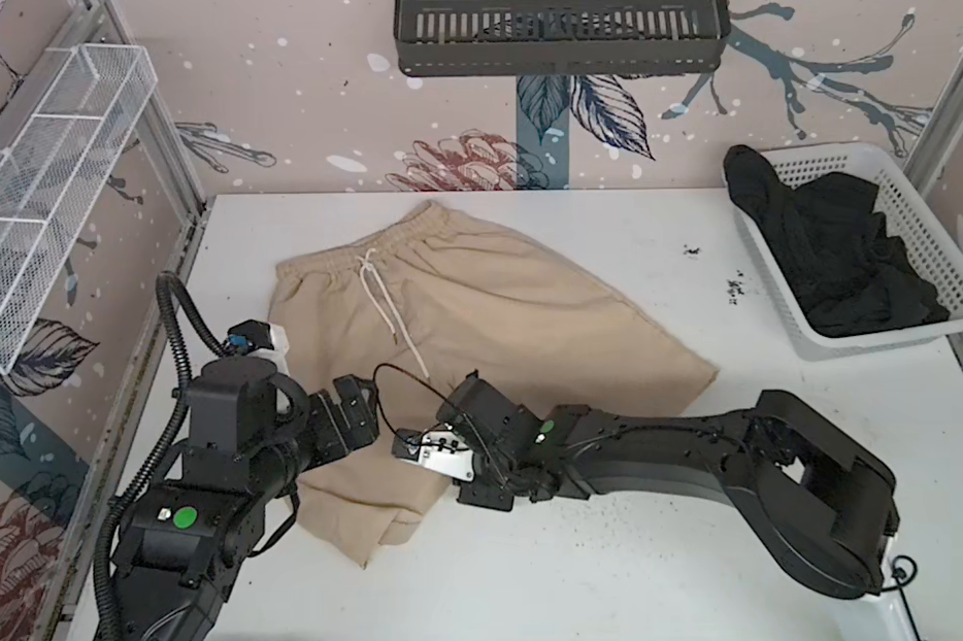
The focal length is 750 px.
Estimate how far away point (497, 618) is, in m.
0.832
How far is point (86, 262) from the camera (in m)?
0.989
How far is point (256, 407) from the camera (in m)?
0.573
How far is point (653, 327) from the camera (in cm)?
106.1
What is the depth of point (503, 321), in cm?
106.4
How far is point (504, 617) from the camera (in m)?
0.829
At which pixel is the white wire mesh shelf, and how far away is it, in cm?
(36, 170), 82.7 cm
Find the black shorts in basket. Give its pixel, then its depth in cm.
(829, 235), 110.0 cm
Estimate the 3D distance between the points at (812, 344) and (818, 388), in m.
0.103
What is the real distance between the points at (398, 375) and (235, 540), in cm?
22.0
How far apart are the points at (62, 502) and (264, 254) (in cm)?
42.6
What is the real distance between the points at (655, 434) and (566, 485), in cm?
11.6
